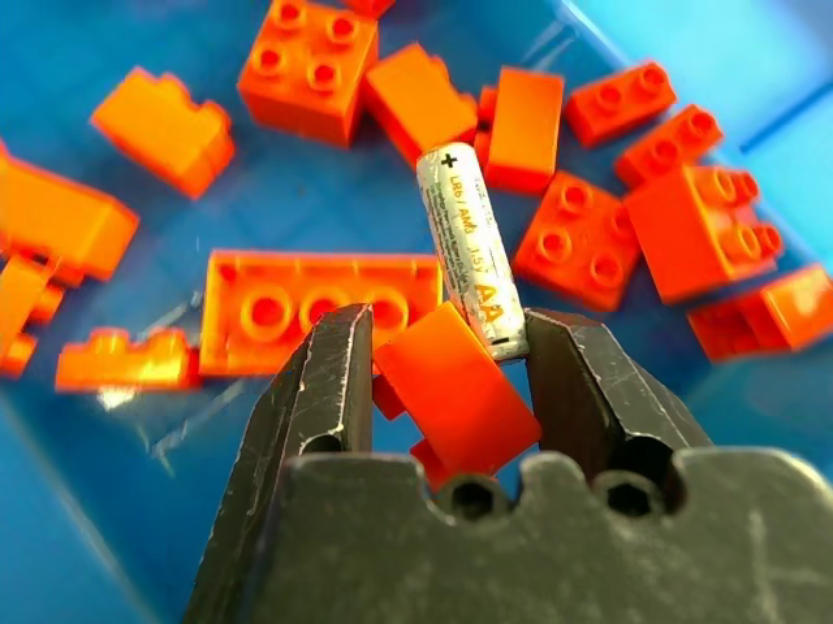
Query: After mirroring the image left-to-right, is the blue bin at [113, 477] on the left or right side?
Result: Right
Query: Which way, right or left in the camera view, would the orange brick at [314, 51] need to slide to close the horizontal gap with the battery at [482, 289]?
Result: Right
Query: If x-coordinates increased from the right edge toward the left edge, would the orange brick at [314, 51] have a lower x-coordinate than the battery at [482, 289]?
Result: No
